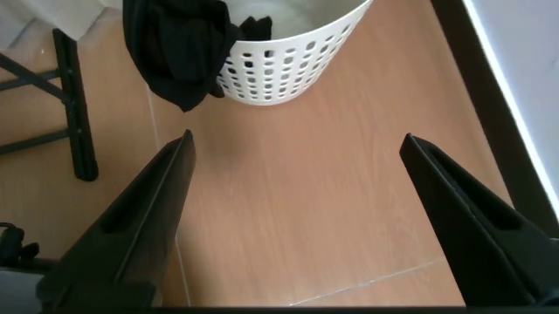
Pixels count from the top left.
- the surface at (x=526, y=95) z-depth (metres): 0.649
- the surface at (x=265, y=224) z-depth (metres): 0.675
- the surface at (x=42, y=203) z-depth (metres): 0.673
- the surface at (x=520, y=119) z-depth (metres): 0.669
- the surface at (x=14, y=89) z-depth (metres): 0.723
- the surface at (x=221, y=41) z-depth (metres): 0.404
